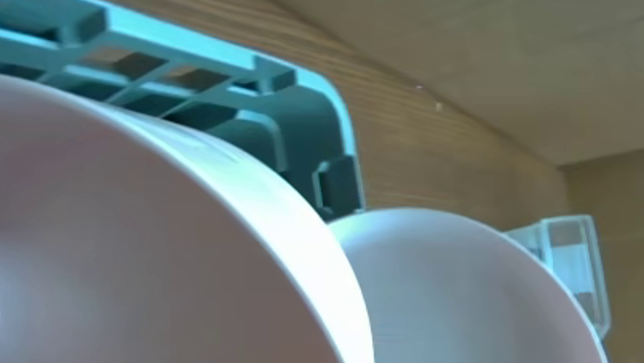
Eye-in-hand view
- Camera-to-spot at <574, 277> range? In centimeters, please. Round it.
= 81
- If you measured from the camera, would the spot at <111, 99> or the spot at <111, 266> be closer?
= spot at <111, 266>
- Distance of the spot at <425, 287> from the lens? In centimeters, please. Round it.
= 25
- What's the z-distance of the spot at <587, 27> from the camera? In centimeters, please. Round it.
= 49
- How far off is the spot at <640, 143> from whoever took this picture? In centimeters, please. Round it.
= 99
- How far into the scene is the spot at <361, 243>, counting from the camera? In centimeters, please. Round it.
= 25
- distance from the spot at <425, 287> to the spot at <361, 243>? In centimeters, please. Round it.
= 4
